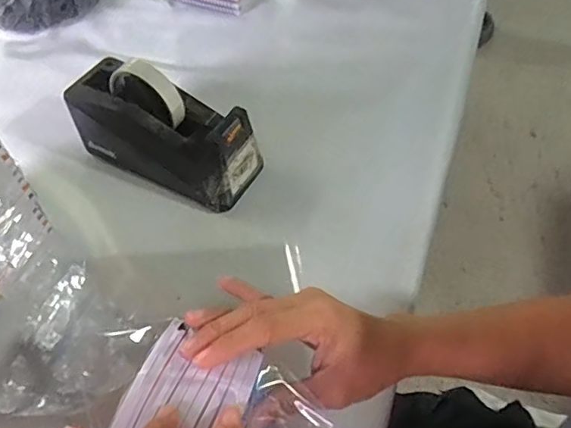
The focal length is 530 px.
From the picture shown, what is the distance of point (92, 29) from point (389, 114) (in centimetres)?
45.1

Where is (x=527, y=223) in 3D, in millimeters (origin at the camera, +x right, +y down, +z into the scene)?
(653, 22, 1517)

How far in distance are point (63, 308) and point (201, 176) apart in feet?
0.58

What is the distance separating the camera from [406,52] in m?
0.71

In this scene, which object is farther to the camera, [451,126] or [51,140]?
[451,126]

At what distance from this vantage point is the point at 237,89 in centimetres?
65.5

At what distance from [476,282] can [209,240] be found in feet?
3.36

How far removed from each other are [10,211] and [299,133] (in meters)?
0.35

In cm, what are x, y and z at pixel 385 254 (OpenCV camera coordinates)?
(9.1, 3.7, 50.8)

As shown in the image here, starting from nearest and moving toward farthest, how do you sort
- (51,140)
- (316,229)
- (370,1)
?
(316,229)
(51,140)
(370,1)

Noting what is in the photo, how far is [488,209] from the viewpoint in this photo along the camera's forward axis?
152.5cm

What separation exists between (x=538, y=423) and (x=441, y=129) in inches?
13.06

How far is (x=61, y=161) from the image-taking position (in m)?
0.59

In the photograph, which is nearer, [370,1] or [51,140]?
[51,140]

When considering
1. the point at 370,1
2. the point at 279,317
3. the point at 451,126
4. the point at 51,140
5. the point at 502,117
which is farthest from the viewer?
the point at 502,117

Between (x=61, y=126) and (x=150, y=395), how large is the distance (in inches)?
16.98

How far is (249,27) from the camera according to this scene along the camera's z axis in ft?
2.37

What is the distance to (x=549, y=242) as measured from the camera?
1.48 m

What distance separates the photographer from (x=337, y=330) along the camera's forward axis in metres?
0.32

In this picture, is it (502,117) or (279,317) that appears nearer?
(279,317)

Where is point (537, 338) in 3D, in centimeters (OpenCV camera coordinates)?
(16.6, 8.2, 37.7)

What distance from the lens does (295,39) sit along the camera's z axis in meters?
0.70

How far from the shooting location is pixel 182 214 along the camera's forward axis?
54.1 cm
